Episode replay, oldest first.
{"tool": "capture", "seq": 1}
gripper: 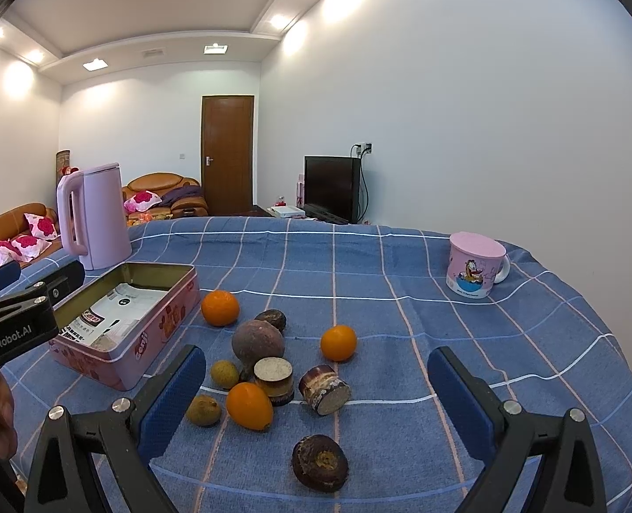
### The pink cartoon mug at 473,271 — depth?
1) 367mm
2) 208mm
1

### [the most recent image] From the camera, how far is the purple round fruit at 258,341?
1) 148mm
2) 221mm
2

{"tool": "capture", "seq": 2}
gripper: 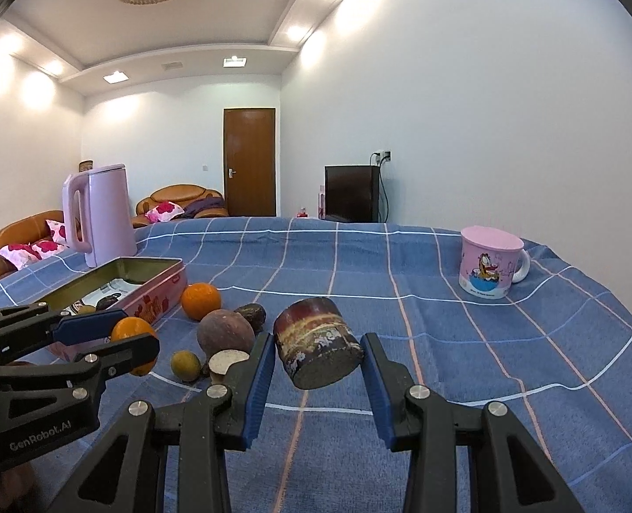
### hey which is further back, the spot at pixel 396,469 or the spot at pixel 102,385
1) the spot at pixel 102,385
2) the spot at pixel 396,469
2

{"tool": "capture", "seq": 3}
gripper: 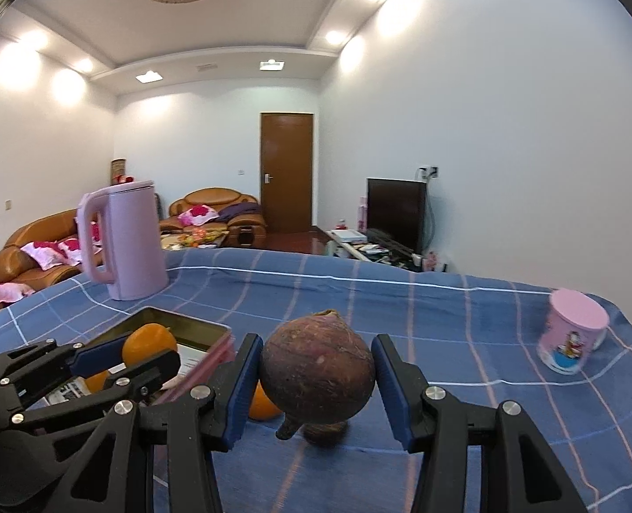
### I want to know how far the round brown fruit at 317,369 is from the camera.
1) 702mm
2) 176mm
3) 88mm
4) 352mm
3

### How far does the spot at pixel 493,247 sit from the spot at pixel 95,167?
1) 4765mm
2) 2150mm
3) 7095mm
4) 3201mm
1

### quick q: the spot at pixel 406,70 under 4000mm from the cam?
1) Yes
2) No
1

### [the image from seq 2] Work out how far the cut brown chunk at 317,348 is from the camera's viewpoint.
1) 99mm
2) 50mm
1

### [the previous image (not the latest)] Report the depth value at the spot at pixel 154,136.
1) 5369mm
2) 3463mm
2

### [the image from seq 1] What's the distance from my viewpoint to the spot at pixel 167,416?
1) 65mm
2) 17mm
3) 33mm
1

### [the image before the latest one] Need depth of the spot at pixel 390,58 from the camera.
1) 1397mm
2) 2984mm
1

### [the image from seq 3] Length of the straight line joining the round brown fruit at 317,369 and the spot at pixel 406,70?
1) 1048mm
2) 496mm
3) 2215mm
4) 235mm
3

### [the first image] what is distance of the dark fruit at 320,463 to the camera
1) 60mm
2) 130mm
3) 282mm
2

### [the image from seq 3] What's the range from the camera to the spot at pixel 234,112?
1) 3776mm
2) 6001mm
1

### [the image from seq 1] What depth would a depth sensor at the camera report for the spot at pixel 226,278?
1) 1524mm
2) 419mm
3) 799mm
2

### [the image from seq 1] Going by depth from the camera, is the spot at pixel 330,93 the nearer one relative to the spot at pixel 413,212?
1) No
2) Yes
1

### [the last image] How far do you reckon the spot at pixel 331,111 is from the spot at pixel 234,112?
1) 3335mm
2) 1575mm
2

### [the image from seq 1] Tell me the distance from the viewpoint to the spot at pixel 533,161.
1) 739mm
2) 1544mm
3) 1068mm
1

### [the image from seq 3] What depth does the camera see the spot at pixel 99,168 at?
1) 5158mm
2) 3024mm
2

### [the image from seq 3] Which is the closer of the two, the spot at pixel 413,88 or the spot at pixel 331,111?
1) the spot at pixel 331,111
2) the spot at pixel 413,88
2

